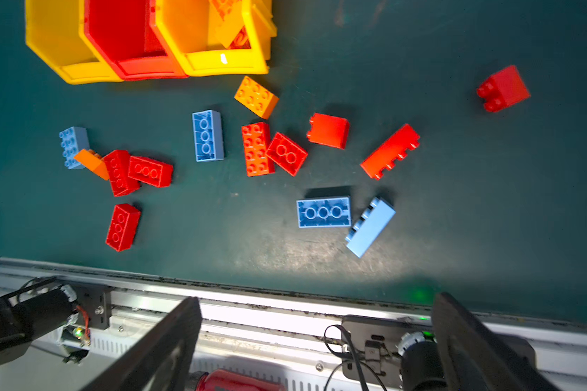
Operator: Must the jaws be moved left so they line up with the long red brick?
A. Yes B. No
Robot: B
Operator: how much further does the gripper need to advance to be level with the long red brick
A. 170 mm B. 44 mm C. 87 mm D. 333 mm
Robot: A
